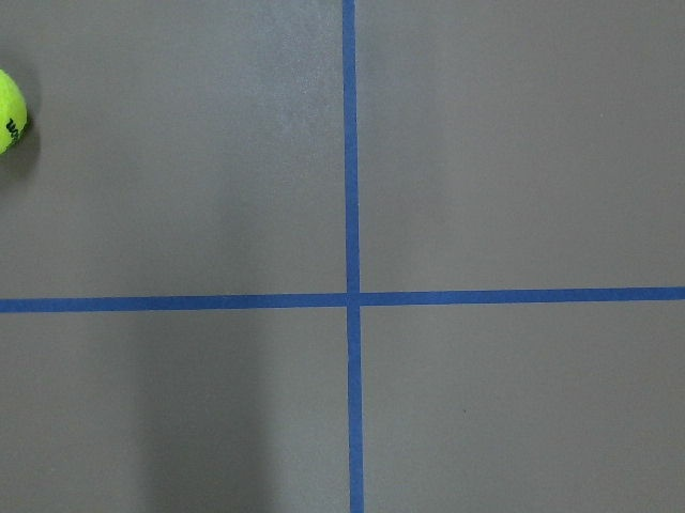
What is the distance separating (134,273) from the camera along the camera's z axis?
1.209 ft

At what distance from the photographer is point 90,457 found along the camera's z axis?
0.356 m

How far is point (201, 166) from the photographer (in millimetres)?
378

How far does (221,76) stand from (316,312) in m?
0.198

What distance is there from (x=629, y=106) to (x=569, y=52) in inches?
2.56

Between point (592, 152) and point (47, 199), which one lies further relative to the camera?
point (592, 152)

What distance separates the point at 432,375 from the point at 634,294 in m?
0.172

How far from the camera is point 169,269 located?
37.0cm

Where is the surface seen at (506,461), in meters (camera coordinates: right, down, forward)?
(0.123, 0.155, 0.369)

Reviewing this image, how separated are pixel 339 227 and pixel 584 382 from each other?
222 mm

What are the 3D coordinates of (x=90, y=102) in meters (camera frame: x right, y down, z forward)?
(-0.193, -0.117, 0.377)

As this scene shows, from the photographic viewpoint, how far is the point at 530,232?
1.264ft

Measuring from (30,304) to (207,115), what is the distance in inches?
7.54

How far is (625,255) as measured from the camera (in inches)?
15.25

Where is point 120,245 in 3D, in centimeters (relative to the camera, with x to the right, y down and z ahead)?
(-16.6, -0.7, 37.0)

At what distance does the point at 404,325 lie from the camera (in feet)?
1.228

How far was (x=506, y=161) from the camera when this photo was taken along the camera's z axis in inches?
15.33

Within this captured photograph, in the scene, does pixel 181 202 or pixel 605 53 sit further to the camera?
pixel 605 53

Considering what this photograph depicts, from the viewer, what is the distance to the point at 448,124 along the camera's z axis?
39.0 centimetres

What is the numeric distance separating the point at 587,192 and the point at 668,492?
23.7 cm
